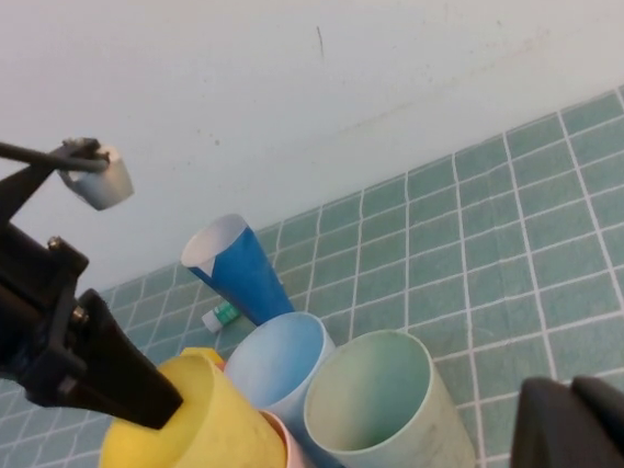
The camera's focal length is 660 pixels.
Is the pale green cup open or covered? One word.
Open

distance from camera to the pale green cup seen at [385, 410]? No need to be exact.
About 17 inches.

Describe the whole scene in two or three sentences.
Several colourful cups, including yellow, light blue, pale green and a darker blue one, are grouped together on a green tiled surface with pale grout lines. A plain, pale wall rises behind them. Dark gripper parts show at the left edge and the lower right corner.

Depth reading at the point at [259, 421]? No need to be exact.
About 14 inches.

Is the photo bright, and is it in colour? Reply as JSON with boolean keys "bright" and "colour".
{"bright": true, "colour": true}

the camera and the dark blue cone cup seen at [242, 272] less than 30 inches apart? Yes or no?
Yes.

